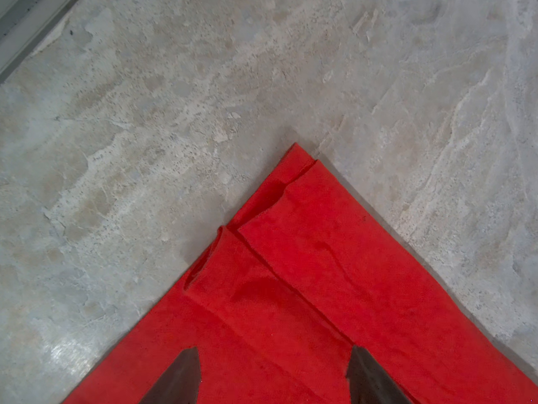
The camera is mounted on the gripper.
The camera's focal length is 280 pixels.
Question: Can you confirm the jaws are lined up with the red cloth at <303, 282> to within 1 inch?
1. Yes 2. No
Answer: 2

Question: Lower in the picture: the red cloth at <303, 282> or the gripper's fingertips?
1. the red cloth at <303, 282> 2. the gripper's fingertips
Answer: 2

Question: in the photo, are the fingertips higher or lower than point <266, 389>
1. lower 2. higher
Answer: 2

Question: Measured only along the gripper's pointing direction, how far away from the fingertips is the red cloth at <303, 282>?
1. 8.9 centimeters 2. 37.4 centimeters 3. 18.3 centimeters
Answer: 1

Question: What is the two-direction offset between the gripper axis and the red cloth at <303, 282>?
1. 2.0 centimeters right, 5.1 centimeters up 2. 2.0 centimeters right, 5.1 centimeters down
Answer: 2

